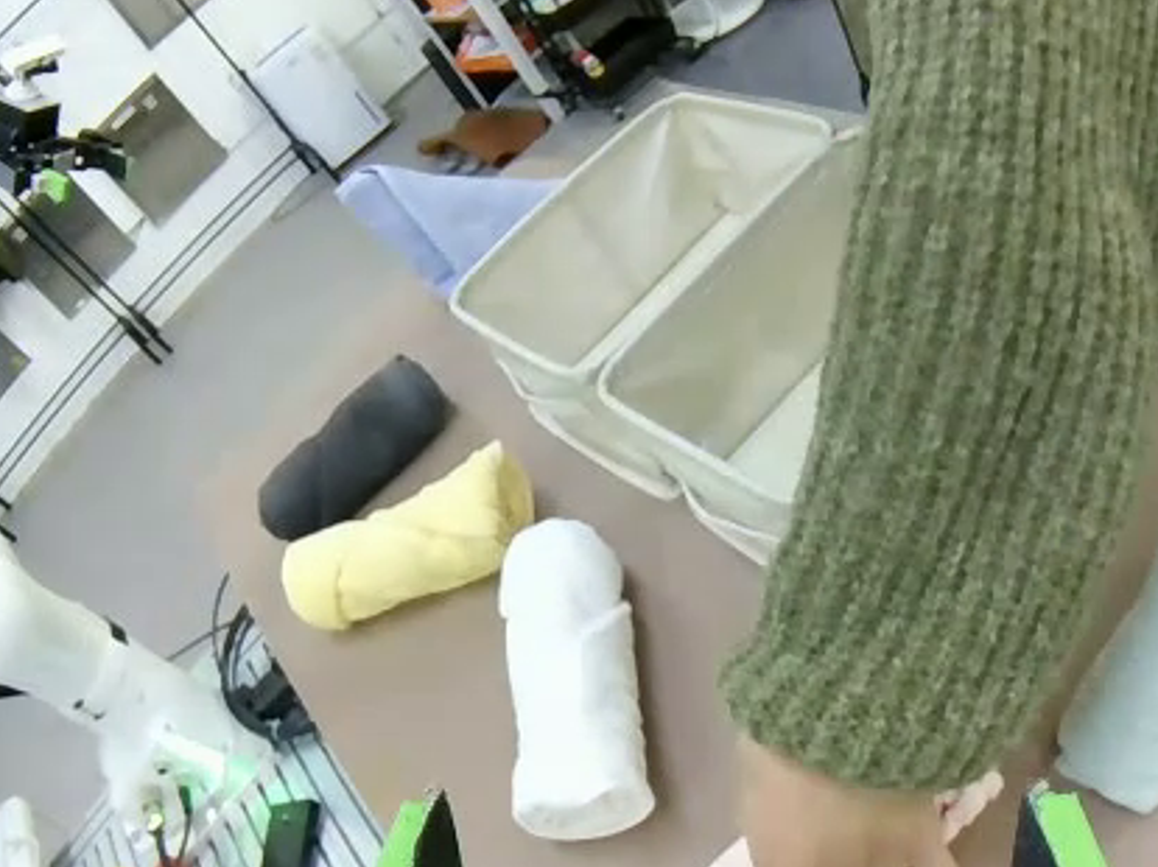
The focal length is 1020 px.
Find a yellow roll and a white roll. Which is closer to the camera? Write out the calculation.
Yellow roll: at (437, 541), depth ≈ 75.2 cm
White roll: at (574, 672), depth ≈ 61.1 cm
Compare the depths: 61.1 < 75.2
Closer to the camera: white roll
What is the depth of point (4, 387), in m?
3.67
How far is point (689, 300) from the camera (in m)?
0.67
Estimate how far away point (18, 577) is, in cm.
80.7
